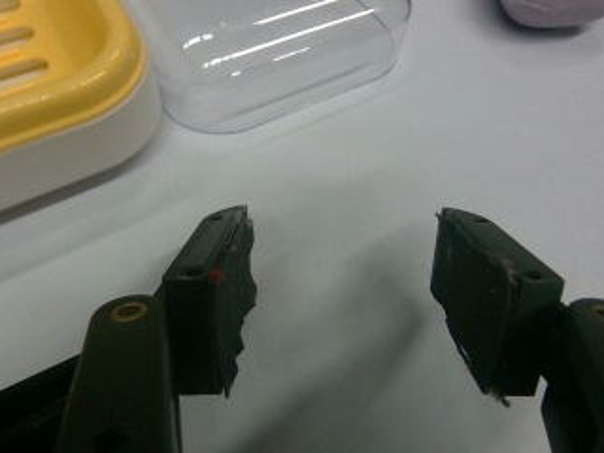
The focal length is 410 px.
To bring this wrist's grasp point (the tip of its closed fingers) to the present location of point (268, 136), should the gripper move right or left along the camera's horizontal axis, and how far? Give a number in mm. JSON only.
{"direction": "left", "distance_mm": 22}

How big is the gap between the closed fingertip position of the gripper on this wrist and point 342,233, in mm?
11

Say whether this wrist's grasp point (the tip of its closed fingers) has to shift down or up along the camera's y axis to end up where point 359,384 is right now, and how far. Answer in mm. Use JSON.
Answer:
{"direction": "down", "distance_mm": 33}

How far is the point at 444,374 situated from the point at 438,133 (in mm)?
81

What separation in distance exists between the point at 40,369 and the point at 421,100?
0.144 metres

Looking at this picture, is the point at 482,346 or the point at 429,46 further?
the point at 429,46

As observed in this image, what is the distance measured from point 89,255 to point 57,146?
32 millimetres

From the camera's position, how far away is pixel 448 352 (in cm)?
10.9

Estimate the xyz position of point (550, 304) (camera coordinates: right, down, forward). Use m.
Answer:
(0.042, 0.013, 0.069)

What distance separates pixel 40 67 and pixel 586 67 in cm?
20.6

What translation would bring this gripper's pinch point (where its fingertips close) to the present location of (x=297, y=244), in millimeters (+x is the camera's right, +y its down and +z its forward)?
(-12, -2, 7)

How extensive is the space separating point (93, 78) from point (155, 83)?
0.020m

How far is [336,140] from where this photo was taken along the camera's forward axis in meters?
0.139

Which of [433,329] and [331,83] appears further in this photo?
[331,83]

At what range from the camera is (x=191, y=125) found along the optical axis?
5.40 inches

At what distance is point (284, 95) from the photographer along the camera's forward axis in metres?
0.145

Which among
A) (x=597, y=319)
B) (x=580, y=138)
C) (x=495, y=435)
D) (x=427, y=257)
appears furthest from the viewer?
(x=580, y=138)

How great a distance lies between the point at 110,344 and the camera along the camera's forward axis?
6.0 cm

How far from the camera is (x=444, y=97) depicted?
151 millimetres

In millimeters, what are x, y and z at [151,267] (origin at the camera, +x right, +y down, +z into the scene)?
(-42, 11, 115)

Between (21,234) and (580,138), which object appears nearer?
(21,234)

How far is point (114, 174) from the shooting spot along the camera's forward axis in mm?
128

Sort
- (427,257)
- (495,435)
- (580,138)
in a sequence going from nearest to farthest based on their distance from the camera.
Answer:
(495,435)
(427,257)
(580,138)

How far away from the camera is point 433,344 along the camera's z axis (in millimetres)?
110

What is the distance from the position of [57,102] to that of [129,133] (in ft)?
0.064

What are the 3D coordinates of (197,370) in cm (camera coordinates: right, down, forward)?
(-1.8, 2.5, 7.2)

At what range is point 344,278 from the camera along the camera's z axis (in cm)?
11.7
